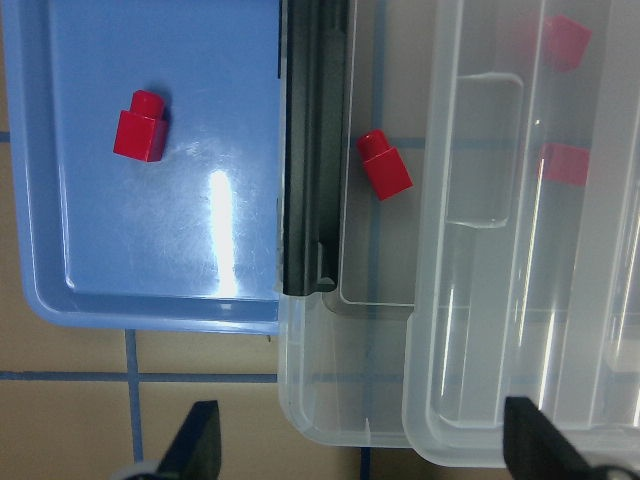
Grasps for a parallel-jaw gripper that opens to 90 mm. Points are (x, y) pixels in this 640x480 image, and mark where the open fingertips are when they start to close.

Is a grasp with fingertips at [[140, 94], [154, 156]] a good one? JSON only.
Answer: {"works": false, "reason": "finger_hits_object"}

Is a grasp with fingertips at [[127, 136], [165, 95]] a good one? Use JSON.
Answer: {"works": false, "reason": "finger_hits_object"}

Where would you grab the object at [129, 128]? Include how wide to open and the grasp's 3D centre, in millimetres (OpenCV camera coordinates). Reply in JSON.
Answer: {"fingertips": [[117, 117], [177, 135]], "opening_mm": 54, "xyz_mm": [-157, -104, 415]}

